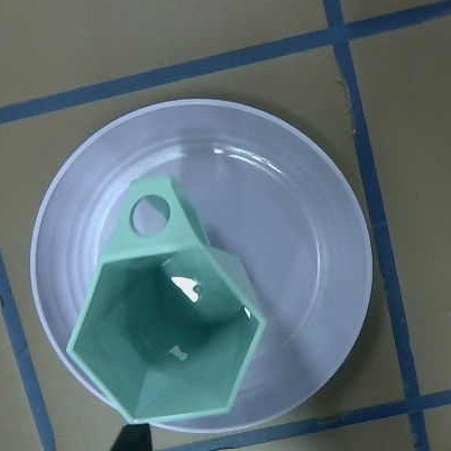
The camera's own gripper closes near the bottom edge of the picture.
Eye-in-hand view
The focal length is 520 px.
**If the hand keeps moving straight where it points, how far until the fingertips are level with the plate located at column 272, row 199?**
around 168 millimeters

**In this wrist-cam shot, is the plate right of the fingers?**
no

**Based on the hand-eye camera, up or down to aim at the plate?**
up

